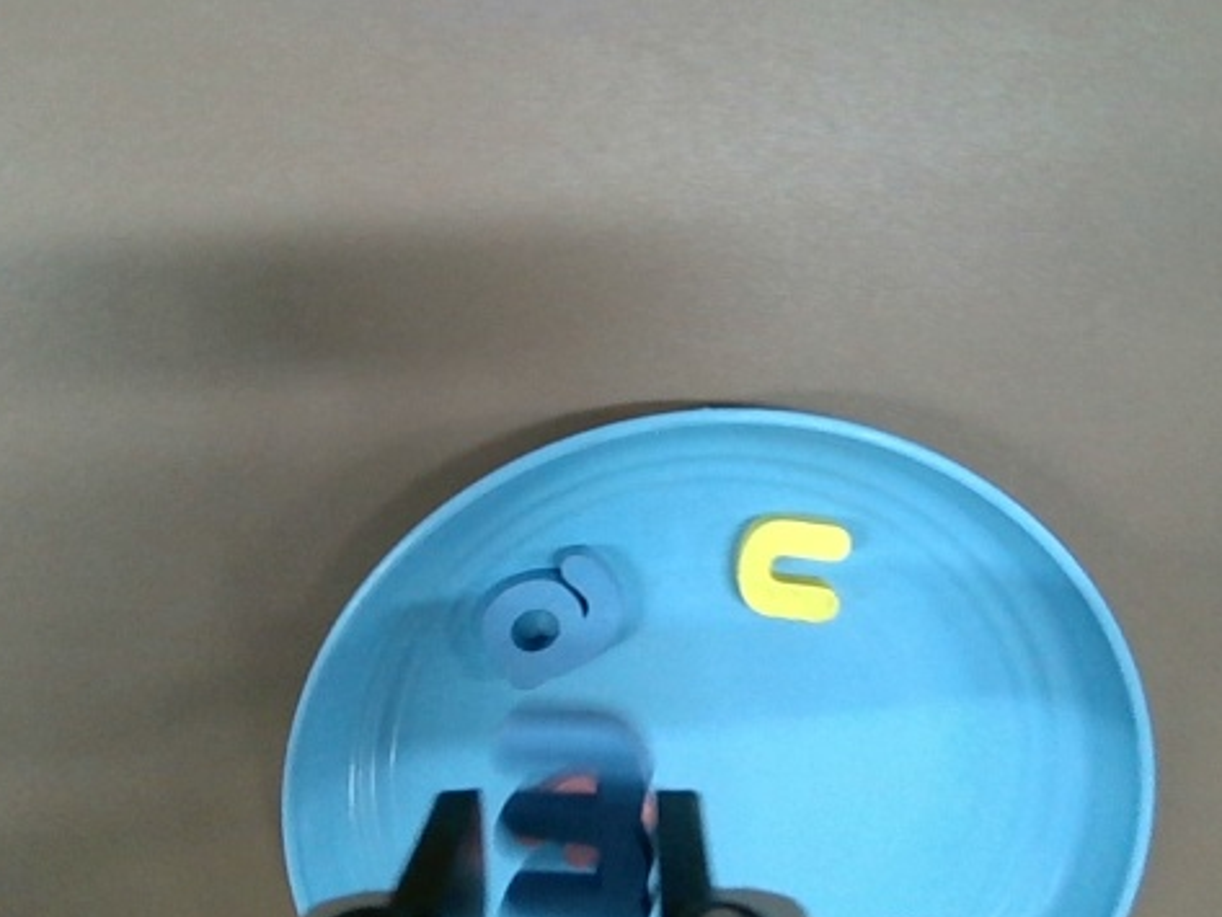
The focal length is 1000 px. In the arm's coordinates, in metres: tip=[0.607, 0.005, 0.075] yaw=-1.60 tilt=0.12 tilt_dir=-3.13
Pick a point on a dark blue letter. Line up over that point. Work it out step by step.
Dark blue letter: at (572, 853)
Where the gripper would land: (581, 675)
Gap right in the picture ≈ -0.004 m
Gap up in the picture ≈ -0.044 m
Picture right, in the arm's axes = (cos(yaw), sin(yaw)) = (cos(-1.60), sin(-1.60)) = (-0.029, -1.000)
Picture up, in the arm's axes = (-sin(yaw), cos(yaw)) = (1.000, -0.029)
Move = gap right × picture right + gap up × picture up = -0.004 × (-0.029, -1.000) + (-0.044) × (1.000, -0.029) = (-0.044, 0.005) m
Target = tip + move = (0.607, 0.005) + (-0.044, 0.005) = (0.563, 0.010) m
Distance to move = √((-0.044)² + 0.005²) = 0.044 m
Lined up before the move (within 0.02 m)? 0.044 ≥ 0.02, so no
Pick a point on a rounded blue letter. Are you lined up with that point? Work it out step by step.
Rounded blue letter: at (546, 613)
Where the gripper would land: (581, 675)
Gap right in the picture ≈ -0.008 m
Gap up in the picture ≈ 0.013 m
Picture right, in the arm's axes = (cos(yaw), sin(yaw)) = (cos(-1.60), sin(-1.60)) = (-0.029, -1.000)
Picture up, in the arm's axes = (-sin(yaw), cos(yaw)) = (1.000, -0.029)
Move = gap right × picture right + gap up × picture up = -0.008 × (-0.029, -1.000) + 0.013 × (1.000, -0.029) = (0.013, 0.008) m
Target = tip + move = (0.607, 0.005) + (0.013, 0.008) = (0.620, 0.013) m
Distance to move = √(0.013² + 0.008²) = 0.015 m
Lined up (within 0.02 m)? 0.015 < 0.02, so yes
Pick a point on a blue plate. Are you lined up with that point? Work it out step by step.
Blue plate: at (964, 709)
Where the gripper would land: (581, 675)
Gap right in the picture ≈ 0.090 m
Gap up in the picture ≈ -0.014 m
Picture right, in the arm's axes = (cos(yaw), sin(yaw)) = (cos(-1.60), sin(-1.60)) = (-0.029, -1.000)
Picture up, in the arm's axes = (-sin(yaw), cos(yaw)) = (1.000, -0.029)
Move = gap right × picture right + gap up × picture up = 0.090 × (-0.029, -1.000) + (-0.014) × (1.000, -0.029) = (-0.017, -0.090) m
Target = tip + move = (0.607, 0.005) + (-0.017, -0.090) = (0.590, -0.085) m
Distance to move = √((-0.017)² + (-0.090)²) = 0.092 m
Lined up (within 0.02 m)? 0.092 ≥ 0.02, so no
